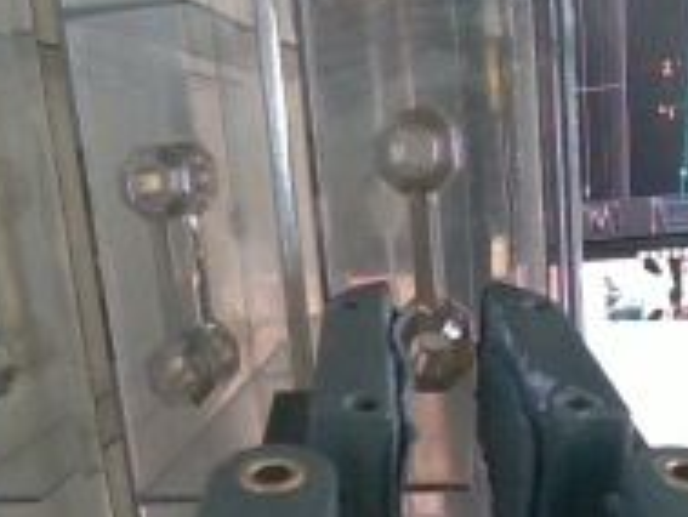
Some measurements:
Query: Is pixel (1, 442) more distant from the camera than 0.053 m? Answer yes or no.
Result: yes
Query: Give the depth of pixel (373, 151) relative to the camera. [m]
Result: It's roughly 0.112 m from the lens.
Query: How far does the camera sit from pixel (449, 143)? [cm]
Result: Close to 11.0 cm.
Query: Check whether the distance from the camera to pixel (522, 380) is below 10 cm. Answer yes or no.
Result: yes
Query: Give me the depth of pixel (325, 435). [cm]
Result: The camera is 7.7 cm from pixel (325, 435).
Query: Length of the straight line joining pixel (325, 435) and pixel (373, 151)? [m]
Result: Roughly 0.048 m.
